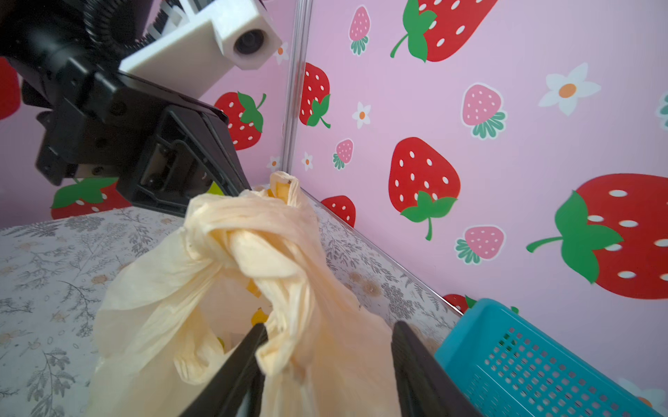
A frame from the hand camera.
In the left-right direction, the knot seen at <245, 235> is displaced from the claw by 3 centimetres to the left.
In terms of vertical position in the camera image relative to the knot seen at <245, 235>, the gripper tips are further down.
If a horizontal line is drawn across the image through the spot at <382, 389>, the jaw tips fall above it.
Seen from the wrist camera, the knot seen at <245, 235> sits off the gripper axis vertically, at 4 centimetres up.
